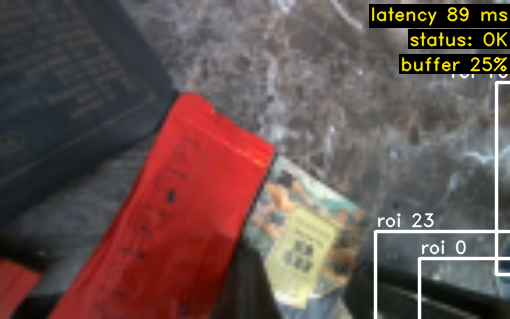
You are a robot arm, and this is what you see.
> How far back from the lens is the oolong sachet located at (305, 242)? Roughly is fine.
Close to 10 cm.
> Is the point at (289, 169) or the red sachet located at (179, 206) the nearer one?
The red sachet located at (179, 206) is in front.
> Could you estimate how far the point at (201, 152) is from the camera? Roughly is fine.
8 cm, roughly.
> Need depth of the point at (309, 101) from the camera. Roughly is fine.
I'd say 11 cm.
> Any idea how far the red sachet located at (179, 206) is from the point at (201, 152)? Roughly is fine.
They're about 2 cm apart.
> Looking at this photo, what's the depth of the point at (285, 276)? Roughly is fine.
Maybe 10 cm.
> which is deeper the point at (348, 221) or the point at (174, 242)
Probably the point at (348, 221).
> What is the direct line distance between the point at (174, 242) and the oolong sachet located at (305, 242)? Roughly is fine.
approx 7 cm
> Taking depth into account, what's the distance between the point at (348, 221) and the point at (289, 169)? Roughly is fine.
Estimated: 6 cm.
